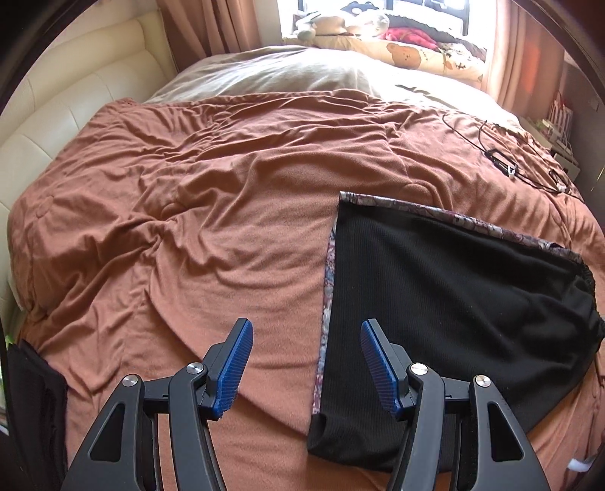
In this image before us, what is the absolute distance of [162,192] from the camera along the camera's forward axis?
1.129ft

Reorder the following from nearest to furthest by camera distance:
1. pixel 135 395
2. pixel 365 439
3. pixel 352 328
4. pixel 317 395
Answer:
pixel 135 395 → pixel 365 439 → pixel 317 395 → pixel 352 328

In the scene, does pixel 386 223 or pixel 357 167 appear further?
pixel 357 167

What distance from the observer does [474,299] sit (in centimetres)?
21.7

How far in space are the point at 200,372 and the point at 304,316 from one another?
6.99 inches

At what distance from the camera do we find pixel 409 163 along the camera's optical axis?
1.086 ft

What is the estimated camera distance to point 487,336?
0.188 metres

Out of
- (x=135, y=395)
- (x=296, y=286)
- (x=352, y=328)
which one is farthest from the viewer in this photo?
(x=296, y=286)

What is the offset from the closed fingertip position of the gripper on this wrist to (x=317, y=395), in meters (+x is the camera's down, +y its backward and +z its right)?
(0.092, -0.063, 0.013)

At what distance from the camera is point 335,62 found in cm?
55.9

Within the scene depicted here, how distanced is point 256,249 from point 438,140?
1.479ft

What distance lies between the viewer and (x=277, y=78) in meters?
0.525

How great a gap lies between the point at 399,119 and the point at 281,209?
0.395 meters

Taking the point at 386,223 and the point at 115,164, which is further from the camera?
the point at 115,164

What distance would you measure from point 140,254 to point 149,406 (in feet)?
1.075

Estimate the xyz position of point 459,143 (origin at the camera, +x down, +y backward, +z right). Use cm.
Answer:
(-26.8, -39.0, 35.4)

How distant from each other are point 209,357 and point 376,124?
0.521 m

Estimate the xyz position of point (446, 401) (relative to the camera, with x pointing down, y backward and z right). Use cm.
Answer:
(4.9, -5.9, 5.0)

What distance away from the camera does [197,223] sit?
1.049ft

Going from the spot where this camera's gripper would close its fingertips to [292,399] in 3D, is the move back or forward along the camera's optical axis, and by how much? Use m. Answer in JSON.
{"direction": "forward", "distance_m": 0.063}

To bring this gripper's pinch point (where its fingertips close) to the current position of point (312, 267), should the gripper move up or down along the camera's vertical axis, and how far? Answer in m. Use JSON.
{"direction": "up", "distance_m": 0.028}

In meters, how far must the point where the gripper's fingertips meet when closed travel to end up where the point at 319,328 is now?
0.111

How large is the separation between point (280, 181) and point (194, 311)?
0.725ft

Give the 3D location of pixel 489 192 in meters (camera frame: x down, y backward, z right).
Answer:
(-0.120, -0.293, 0.319)

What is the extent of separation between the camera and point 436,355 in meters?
0.194

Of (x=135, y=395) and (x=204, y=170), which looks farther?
(x=204, y=170)

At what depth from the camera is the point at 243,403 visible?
0.192 meters
